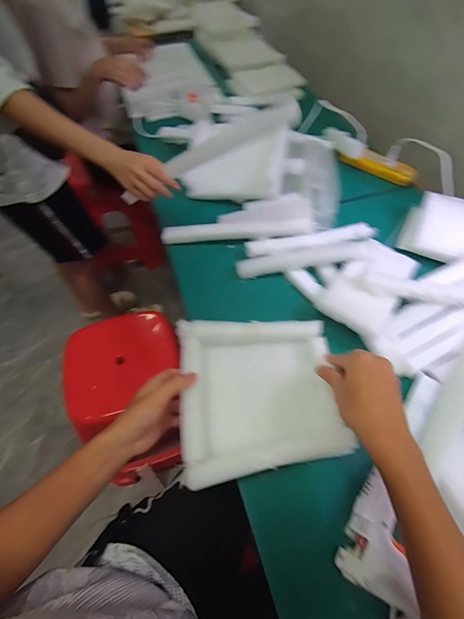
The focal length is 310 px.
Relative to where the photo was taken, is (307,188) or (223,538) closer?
(223,538)

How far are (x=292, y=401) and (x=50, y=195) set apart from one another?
2.342 ft

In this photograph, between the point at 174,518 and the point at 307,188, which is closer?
the point at 174,518

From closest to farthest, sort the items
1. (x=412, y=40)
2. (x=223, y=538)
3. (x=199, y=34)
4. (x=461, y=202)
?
(x=223, y=538), (x=461, y=202), (x=412, y=40), (x=199, y=34)

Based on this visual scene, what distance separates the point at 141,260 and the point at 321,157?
1.149 metres

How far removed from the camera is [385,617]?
1.036 ft

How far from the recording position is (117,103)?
3.313 ft

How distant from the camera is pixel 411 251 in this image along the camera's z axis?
611 mm

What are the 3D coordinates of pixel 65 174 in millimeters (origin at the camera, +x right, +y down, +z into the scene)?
(-399, -324, 751)

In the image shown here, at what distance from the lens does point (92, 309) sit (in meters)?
1.463

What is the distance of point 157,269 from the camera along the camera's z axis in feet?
5.483

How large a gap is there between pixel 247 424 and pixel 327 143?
673 millimetres

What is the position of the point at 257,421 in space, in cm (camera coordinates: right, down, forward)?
(3.4, 14.8, 41.3)

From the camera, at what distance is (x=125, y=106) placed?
1029 millimetres

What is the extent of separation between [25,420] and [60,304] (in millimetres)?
584

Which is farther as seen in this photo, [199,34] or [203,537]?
[199,34]

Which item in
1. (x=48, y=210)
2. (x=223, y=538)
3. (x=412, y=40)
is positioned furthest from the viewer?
(x=412, y=40)

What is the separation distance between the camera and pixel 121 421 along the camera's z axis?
38.2 centimetres

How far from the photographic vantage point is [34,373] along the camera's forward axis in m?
1.317

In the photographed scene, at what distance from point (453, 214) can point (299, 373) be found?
0.468 meters

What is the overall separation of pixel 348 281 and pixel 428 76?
2.449 ft

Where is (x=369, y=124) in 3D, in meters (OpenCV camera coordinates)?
(0.458, -0.615, 1.045)

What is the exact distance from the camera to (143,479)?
107.7cm
